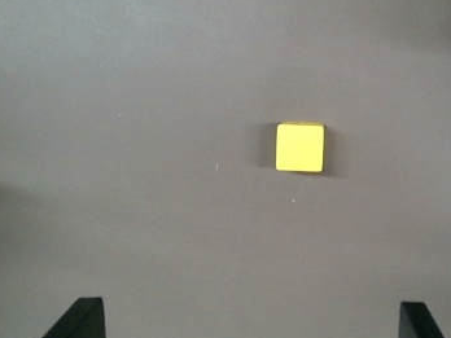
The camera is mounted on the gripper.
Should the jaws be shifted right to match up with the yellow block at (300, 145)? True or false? True.
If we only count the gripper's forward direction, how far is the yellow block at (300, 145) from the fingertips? Approx. 371 mm.
